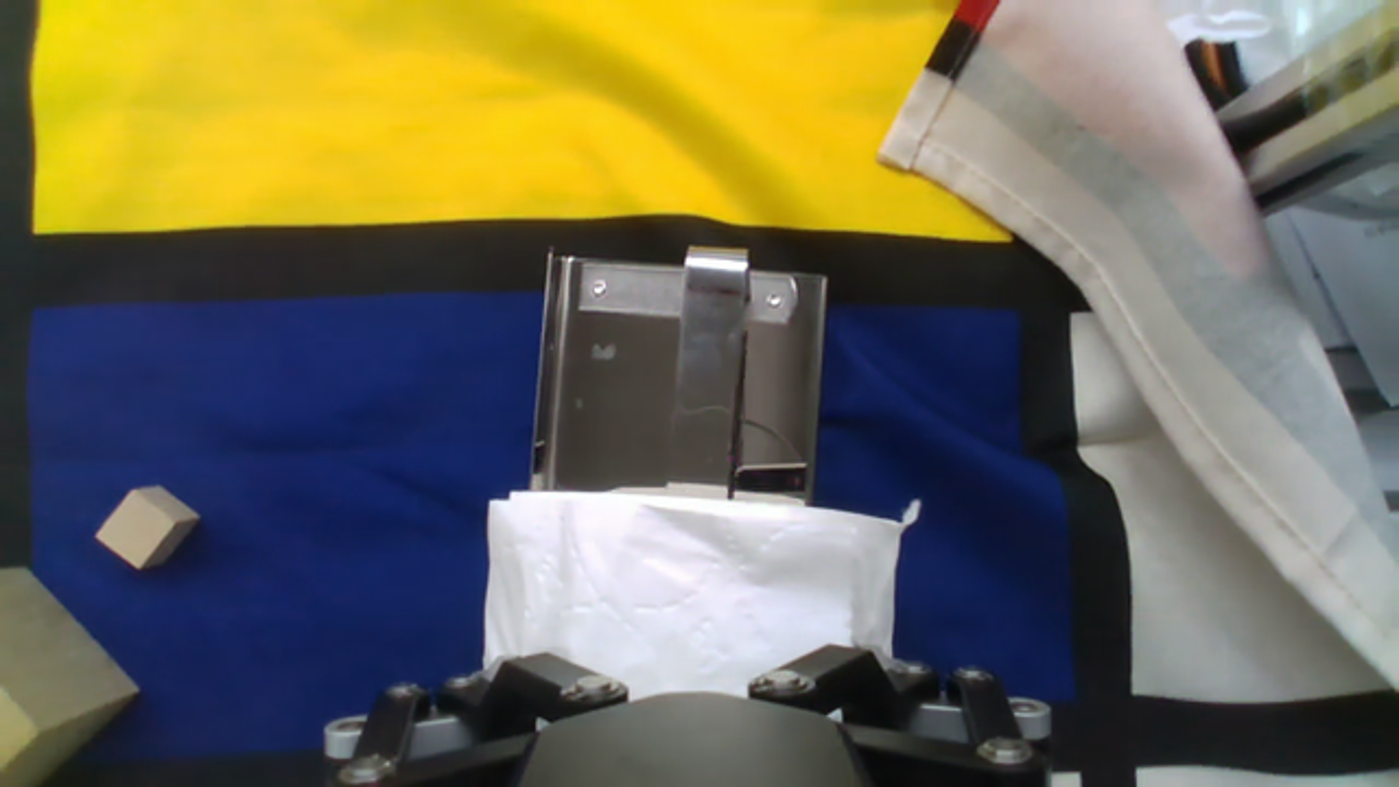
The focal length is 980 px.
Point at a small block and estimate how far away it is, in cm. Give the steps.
Position in the image: (154, 521)
Edge pixels: (120, 506), (174, 547)
Size in pixels = √((174 - 120)² + (547 - 506)²) = 68 px
True size ≈ 2.2 cm
Depth = focal length × true size / size in pixels = 980 × 2.2 / 68 = 31.7 cm
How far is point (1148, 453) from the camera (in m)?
0.367
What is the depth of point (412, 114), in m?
0.365
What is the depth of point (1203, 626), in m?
0.358
